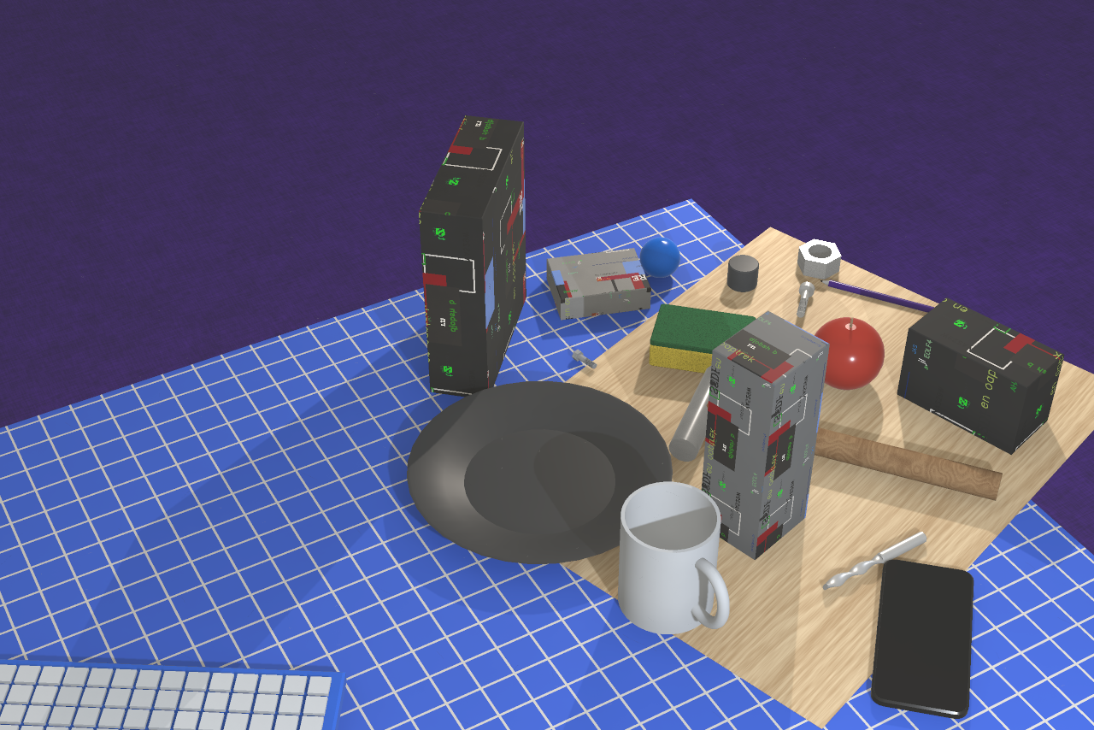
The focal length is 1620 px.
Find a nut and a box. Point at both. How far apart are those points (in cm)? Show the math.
Nut: at (819, 259), depth ~ 166.7 cm
Box: at (763, 430), depth ~ 128.1 cm
Offset in the image plane ~ 19.3 cm
Depth offset = 166.7 - 128.1 = 38.6 cm
Total distance = sqrt(offset in the image plane**2 + depth offset**2) = sqrt(19.3**2 + 38.6**2) = 43.2 cm
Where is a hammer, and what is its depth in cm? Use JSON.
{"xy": [849, 453], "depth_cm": 144.5}
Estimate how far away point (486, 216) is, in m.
1.414
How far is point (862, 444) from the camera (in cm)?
144.4
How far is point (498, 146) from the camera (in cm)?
148.6
